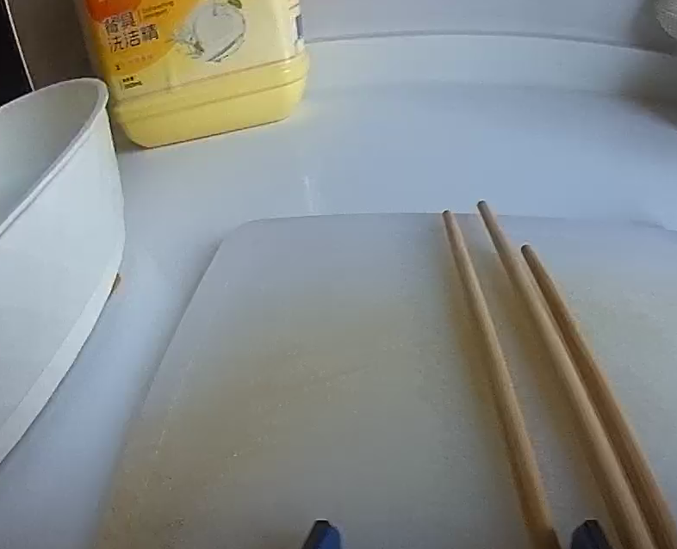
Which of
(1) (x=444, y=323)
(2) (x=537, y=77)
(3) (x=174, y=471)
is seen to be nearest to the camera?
(3) (x=174, y=471)

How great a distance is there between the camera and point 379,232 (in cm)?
21.6

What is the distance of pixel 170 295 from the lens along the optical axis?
22.6 cm

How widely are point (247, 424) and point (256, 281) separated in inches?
2.62

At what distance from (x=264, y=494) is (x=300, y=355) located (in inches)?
1.95

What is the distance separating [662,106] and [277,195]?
11.17 inches

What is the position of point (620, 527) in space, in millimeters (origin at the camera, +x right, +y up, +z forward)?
(69, -61, 106)

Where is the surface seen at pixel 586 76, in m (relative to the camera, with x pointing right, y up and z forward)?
(0.173, 0.159, 0.349)

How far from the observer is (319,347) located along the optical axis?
0.567ft

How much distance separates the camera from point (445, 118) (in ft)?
1.058

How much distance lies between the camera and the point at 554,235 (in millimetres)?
199

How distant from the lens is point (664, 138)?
0.287 meters

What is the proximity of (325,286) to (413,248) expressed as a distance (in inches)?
1.47

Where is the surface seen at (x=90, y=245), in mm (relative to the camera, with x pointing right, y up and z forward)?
(-100, 16, 199)

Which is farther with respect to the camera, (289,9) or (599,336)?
(289,9)

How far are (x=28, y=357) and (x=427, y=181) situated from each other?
196 mm

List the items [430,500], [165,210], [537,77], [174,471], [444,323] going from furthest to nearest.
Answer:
[537,77], [165,210], [444,323], [174,471], [430,500]

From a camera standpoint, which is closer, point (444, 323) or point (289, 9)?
point (444, 323)

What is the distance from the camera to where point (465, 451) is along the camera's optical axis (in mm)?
134

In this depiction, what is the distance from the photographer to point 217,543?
0.126m

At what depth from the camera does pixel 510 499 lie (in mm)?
120

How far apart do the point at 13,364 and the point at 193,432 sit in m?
0.074

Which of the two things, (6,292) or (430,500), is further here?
(6,292)
